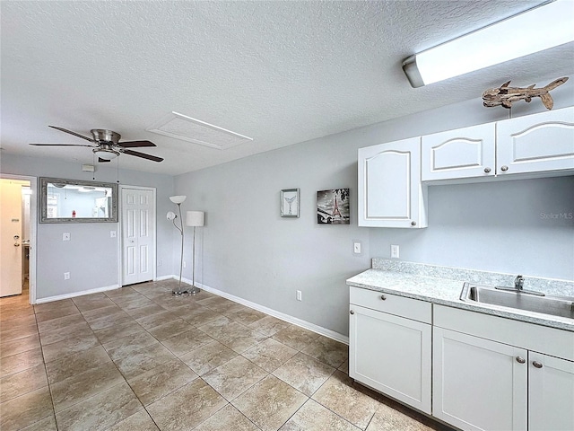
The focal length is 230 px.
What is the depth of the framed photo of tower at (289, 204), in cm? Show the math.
Opposite edges: (289, 188), (289, 218)
Actual size ~ 38.9 cm
Apparent size = 218 - 188 = 30 px
Distance from the camera = focal length * actual size / apparent size = 230 * 38.9 / 30 = 298.2 cm
